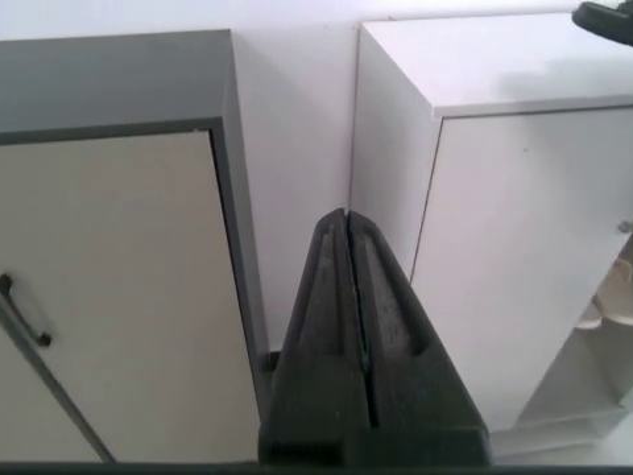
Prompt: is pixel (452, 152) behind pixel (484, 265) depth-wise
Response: No.

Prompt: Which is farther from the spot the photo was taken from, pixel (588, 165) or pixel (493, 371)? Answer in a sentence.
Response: Pixel (493, 371) is farther.

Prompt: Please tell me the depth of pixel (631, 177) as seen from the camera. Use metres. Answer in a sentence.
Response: Pixel (631, 177) sits about 0.386 m away.

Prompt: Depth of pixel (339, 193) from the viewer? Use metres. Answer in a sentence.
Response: I'd estimate 0.661 m.

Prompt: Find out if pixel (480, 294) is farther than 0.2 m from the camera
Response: Yes.

